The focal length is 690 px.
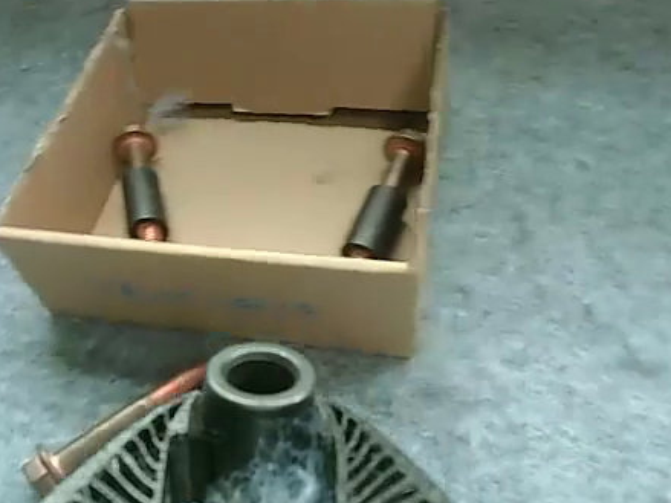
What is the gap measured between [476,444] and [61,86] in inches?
11.69

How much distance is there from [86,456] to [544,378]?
161 mm

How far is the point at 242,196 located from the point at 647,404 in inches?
7.19

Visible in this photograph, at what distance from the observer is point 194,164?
0.330m

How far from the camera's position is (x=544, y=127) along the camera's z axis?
0.328 metres

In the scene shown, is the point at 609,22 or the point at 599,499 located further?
the point at 609,22

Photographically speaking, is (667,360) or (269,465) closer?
(269,465)

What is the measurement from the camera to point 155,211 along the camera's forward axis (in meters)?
0.290

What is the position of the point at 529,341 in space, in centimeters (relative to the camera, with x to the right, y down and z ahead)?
(7.1, 3.3, 25.5)

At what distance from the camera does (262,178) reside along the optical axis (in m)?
0.319

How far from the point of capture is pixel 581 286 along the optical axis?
269mm

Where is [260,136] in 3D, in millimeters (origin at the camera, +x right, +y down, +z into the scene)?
(-37, -56, 338)

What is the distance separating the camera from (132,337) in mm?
270

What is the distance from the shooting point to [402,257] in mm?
282

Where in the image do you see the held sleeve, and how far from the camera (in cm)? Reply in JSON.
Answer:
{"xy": [257, 402], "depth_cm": 10.3}

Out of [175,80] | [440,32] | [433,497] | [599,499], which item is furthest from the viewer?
[175,80]

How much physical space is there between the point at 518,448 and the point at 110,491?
16.7 cm

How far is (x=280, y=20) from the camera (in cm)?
32.0
